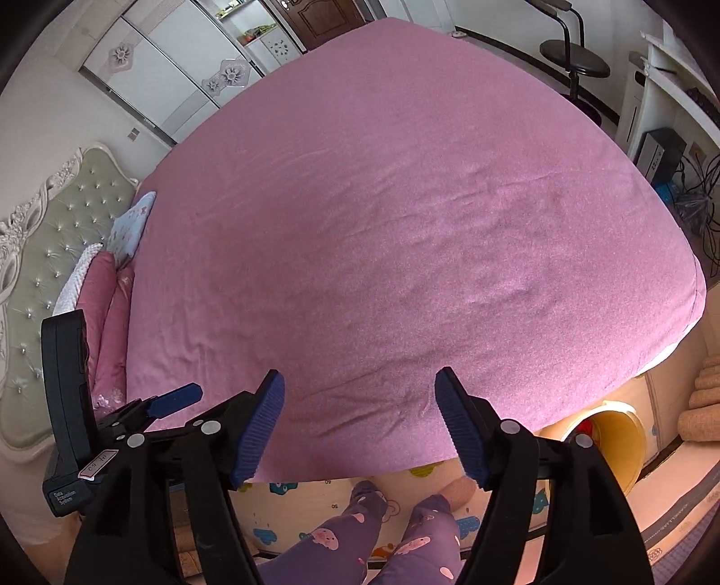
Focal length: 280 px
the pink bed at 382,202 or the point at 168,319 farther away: The point at 168,319.
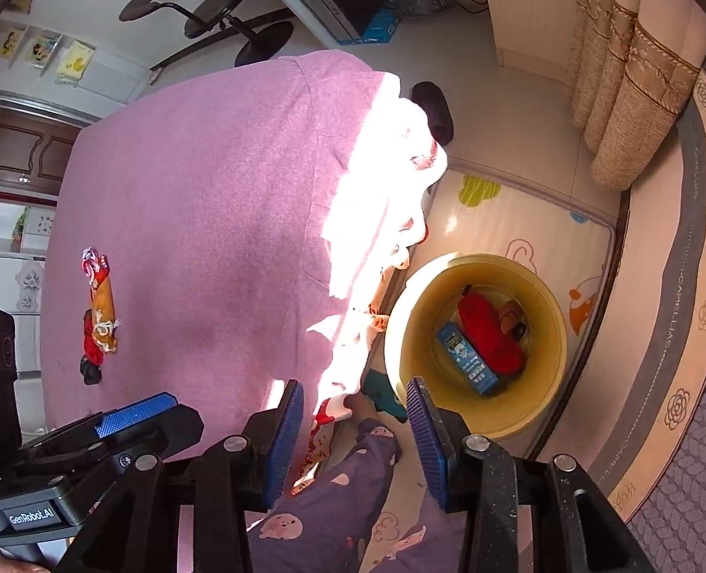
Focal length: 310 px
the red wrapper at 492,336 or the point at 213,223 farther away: The red wrapper at 492,336.
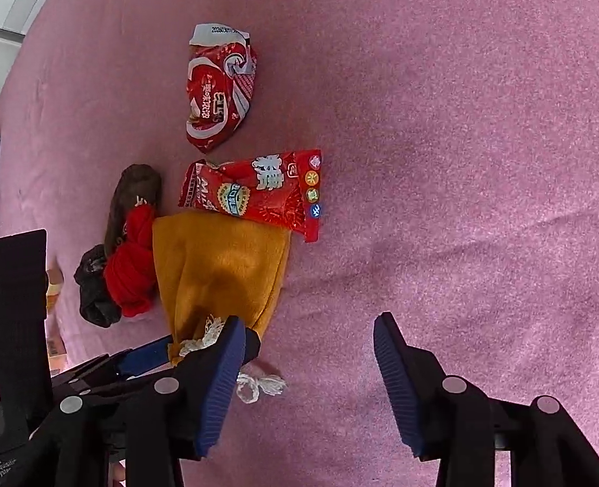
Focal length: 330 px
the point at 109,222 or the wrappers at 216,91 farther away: The point at 109,222.
